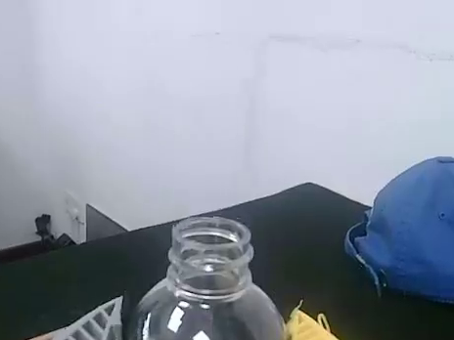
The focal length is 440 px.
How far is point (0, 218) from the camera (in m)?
1.557
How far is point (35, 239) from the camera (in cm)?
162.6
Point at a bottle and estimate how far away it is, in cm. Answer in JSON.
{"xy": [208, 333], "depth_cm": 10.6}
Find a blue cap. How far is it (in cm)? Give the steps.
Location: (437, 232)
Edges: (422, 296), (431, 158)
Size in the image = sqrt((431 - 422)**2 + (296 - 158)**2) = 138 px
Physical size ~ 13.6 cm
Distance = focal length * physical size / size in the image = 440 * 13.6 / 138 = 43.4 cm
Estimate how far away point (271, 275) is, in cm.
47.7
